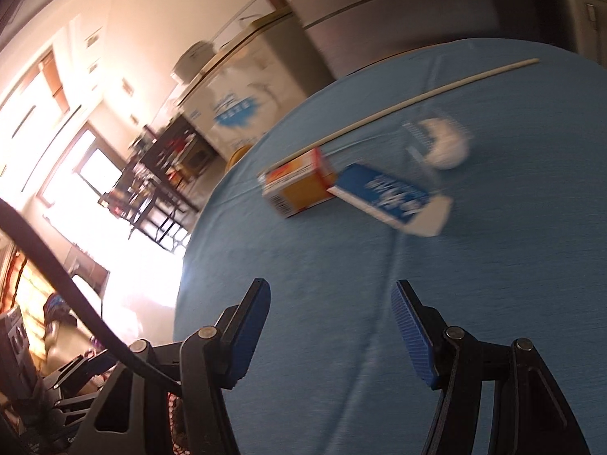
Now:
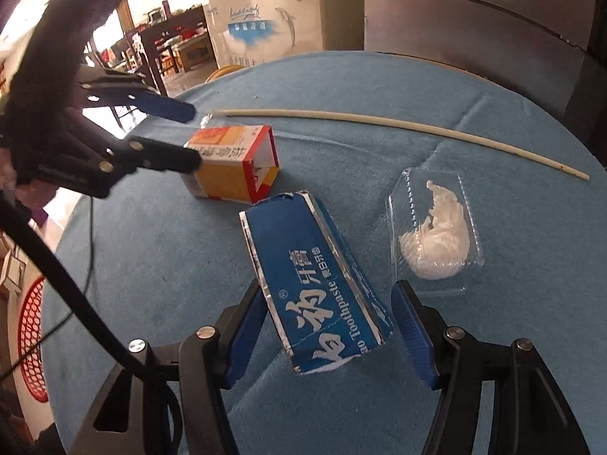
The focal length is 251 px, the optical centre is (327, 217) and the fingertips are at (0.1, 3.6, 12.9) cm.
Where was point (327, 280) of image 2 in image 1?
[393, 183]
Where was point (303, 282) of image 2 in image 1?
[381, 191]
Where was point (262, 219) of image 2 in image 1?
[347, 181]
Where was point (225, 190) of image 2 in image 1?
[309, 197]
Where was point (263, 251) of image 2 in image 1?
[357, 192]
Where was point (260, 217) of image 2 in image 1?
[345, 181]
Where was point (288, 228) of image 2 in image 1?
[363, 177]
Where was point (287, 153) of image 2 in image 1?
[334, 163]
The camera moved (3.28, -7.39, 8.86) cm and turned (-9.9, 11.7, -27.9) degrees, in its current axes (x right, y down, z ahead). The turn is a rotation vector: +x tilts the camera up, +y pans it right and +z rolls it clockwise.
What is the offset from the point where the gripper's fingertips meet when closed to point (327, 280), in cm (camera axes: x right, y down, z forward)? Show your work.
In image 1: (393, 183)
Lens distortion: small
With the camera's turn undone = (393, 183) rotated by (9.9, -11.7, 27.9) degrees = (362, 164)
Shift in y = 164 − 280 = -116 px
Pixels from centre = 164 − 217 = -53 px
Depth = (focal length × move down − pixels from centre × move ahead) ÷ shift = (251 × (-7.39) − (-53) × 8.86) ÷ (-116) = (-1854.89 − (-469.58)) ÷ (-116) = -1385.31 ÷ (-116) = 11.9 cm
Right of the camera = (x − centre x) × depth ÷ focal length = (327 − 327) × 11.9 ÷ 251 = 0.0 cm
Down from the camera = (y − centre y) × depth ÷ focal length = (280 − 217) × 11.9 ÷ 251 = 3.0 cm
Offset = (right, down, depth) − fingertips = (0.0, 3.0, 11.9) − (0.1, 3.6, 12.9) = (-0.1, -0.6, -1.0) cm
Between the fingers? yes
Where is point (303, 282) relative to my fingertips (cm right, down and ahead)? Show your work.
In image 1: (381, 191)
Lens distortion: small
With the camera's turn undone = (381, 191) rotated by (9.9, -11.7, 27.9) degrees = (348, 165)
Shift in y = 165 − 282 = -117 px
Pixels from centre = 165 − 217 = -52 px
Depth = (focal length × move down − pixels from centre × move ahead) ÷ shift = (251 × (-7.39) − (-52) × 8.86) ÷ (-117) = (-1854.89 − (-460.72)) ÷ (-117) = -1394.17 ÷ (-117) = 11.9 cm
Right of the camera = (x − centre x) × depth ÷ focal length = (303 − 327) × 11.9 ÷ 251 = -1.1 cm
Down from the camera = (y − centre y) × depth ÷ focal length = (282 − 217) × 11.9 ÷ 251 = 3.1 cm
Offset = (right, down, depth) − fingertips = (-1.1, 3.1, 11.9) − (0.1, 3.6, 12.9) = (-1.2, -0.5, -1.0) cm
Between the fingers? yes
